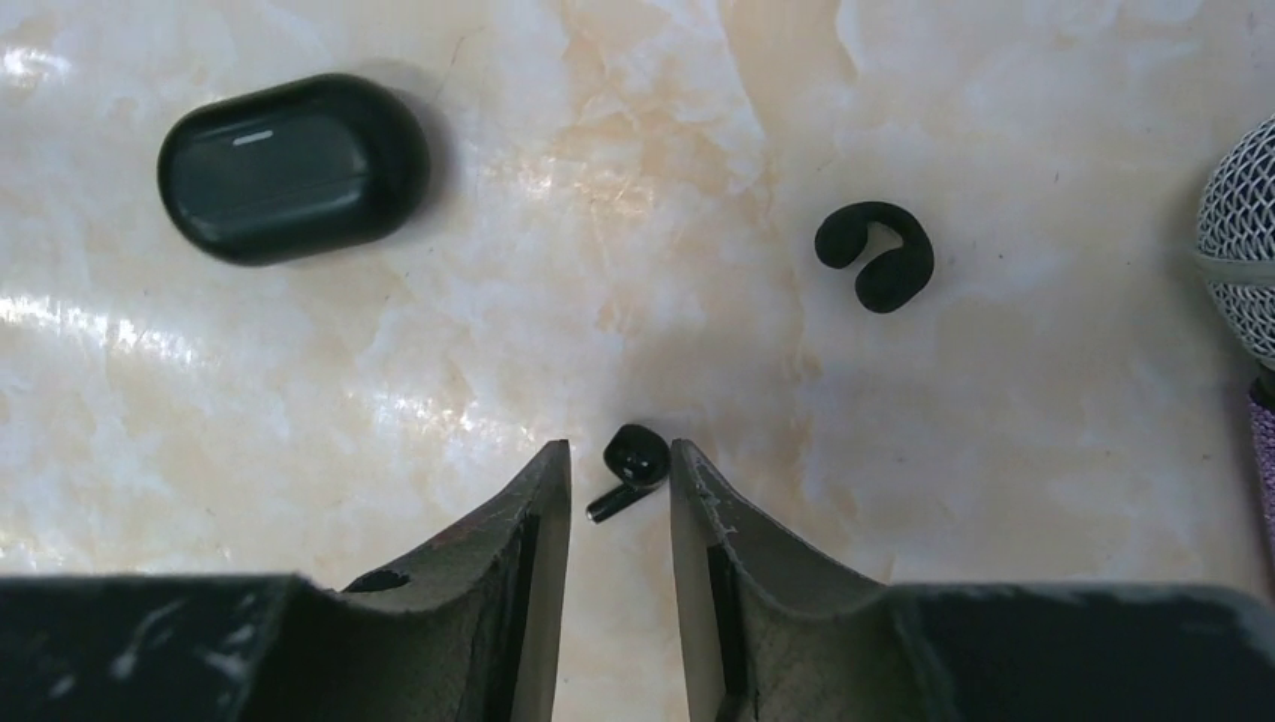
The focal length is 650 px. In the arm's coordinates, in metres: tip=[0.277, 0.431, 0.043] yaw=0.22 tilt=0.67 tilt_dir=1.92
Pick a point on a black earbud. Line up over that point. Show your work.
Black earbud: at (892, 279)
Where the gripper would land: (630, 426)
Gap right in the image ~ 0.060 m
Gap up in the image ~ 0.040 m
Image right, in the arm's axes = (cos(yaw), sin(yaw)) = (cos(0.22), sin(0.22)) = (0.976, 0.218)
Image up, in the arm's axes = (-sin(yaw), cos(yaw)) = (-0.218, 0.976)
Move = gap right * image right + gap up * image up = 0.060 * (0.976, 0.218) + 0.040 * (-0.218, 0.976) = (0.050, 0.052) m
New position = tip + move = (0.277, 0.431) + (0.050, 0.052) = (0.327, 0.483) m
Distance to move = sqrt(0.050**2 + 0.052**2) = 0.072 m
Lined up before the move (within 0.02 m)? 0.072 >= 0.02, so no
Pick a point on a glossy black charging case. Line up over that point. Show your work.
Glossy black charging case: at (293, 161)
Where the gripper would land: (630, 426)
Gap right in the image ~ -0.077 m
Gap up in the image ~ 0.065 m
Image right, in the arm's axes = (cos(yaw), sin(yaw)) = (cos(0.22), sin(0.22)) = (0.976, 0.218)
Image up, in the arm's axes = (-sin(yaw), cos(yaw)) = (-0.218, 0.976)
Move = gap right * image right + gap up * image up = -0.077 * (0.976, 0.218) + 0.065 * (-0.218, 0.976) = (-0.089, 0.047) m
New position = tip + move = (0.277, 0.431) + (-0.089, 0.047) = (0.188, 0.478) m
Distance to move = sqrt((-0.089)**2 + 0.047**2) = 0.101 m
Lined up before the move (within 0.02 m)? 0.101 >= 0.02, so no
